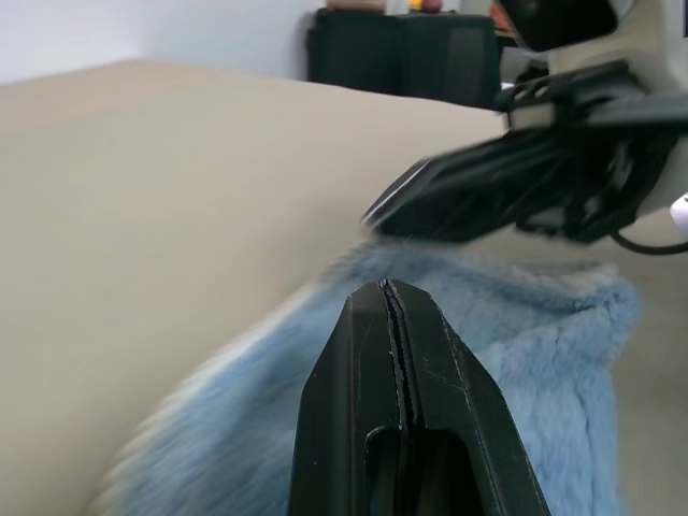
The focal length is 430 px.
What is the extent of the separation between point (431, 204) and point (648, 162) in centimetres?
7.9

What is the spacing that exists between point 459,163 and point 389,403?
0.095 metres

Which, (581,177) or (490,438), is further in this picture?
(581,177)

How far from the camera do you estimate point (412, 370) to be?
0.065 meters

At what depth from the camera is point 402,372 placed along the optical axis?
0.213 feet

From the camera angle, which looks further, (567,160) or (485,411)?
(567,160)

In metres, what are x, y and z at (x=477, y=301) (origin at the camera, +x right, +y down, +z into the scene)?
(0.051, 0.016, 0.162)

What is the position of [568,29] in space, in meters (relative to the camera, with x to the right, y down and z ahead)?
(0.073, -0.075, 0.136)

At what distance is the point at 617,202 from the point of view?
14.3 centimetres

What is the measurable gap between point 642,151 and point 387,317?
122mm

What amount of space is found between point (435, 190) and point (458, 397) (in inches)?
3.10

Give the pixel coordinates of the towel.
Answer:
[536,332]

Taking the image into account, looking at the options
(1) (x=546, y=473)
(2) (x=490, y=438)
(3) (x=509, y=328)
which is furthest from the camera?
(3) (x=509, y=328)

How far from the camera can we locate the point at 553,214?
142 mm

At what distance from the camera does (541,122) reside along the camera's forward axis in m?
0.144

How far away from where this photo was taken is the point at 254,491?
0.321ft

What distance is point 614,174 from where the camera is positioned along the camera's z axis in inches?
5.54

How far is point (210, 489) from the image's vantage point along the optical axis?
3.86 inches
